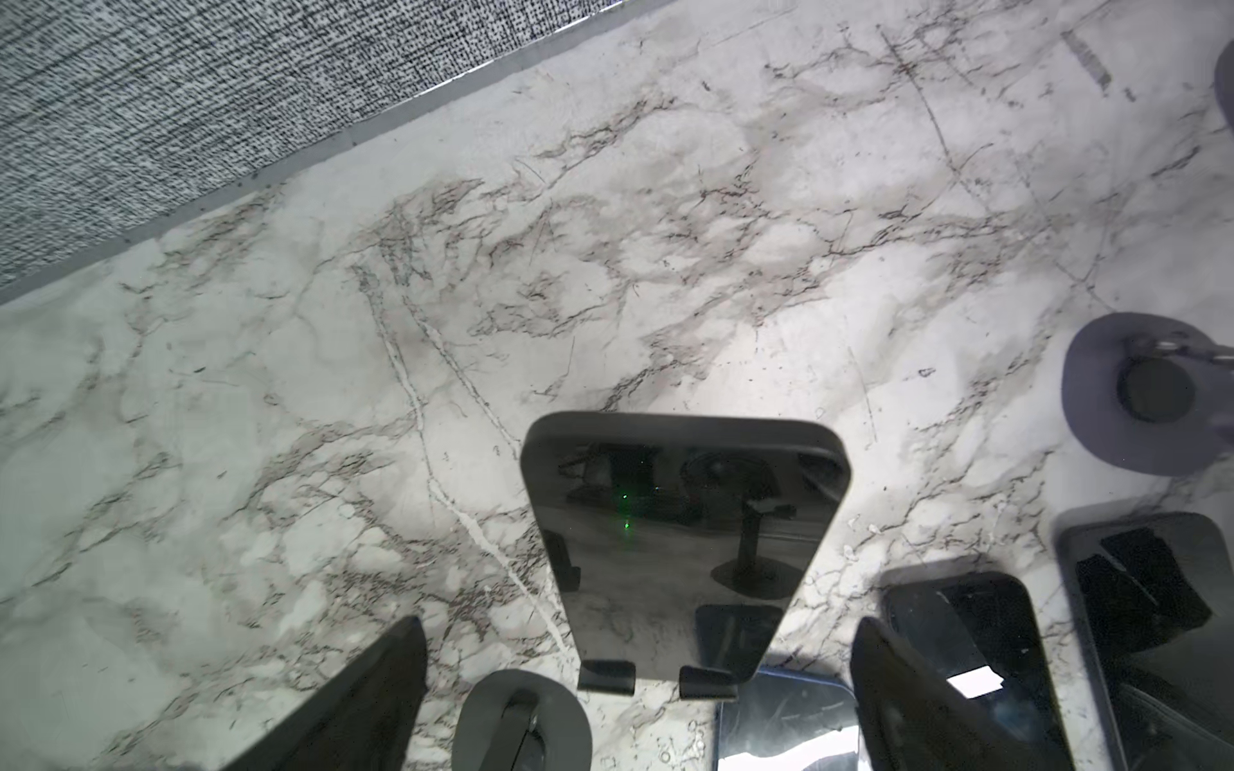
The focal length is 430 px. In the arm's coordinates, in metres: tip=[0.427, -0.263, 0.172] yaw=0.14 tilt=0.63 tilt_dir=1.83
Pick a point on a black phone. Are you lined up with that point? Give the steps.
Black phone: at (681, 527)
Where the gripper would land if lowered vertically: (639, 598)
Gap right in the picture ~ 0.012 m
Gap up in the picture ~ 0.022 m
Picture right, in the arm's axes = (cos(yaw), sin(yaw)) = (cos(0.14), sin(0.14)) = (0.990, 0.140)
Picture up, in the arm's axes = (-sin(yaw), cos(yaw)) = (-0.140, 0.990)
Move = gap right * picture right + gap up * picture up = 0.012 * (0.990, 0.140) + 0.022 * (-0.140, 0.990) = (0.009, 0.023) m
Target = tip + move = (0.427, -0.263) + (0.009, 0.023) = (0.436, -0.240) m
Length of the move = sqrt(0.009**2 + 0.023**2) = 0.025 m
Lined up (within 0.02 m)? 0.025 >= 0.02, so no
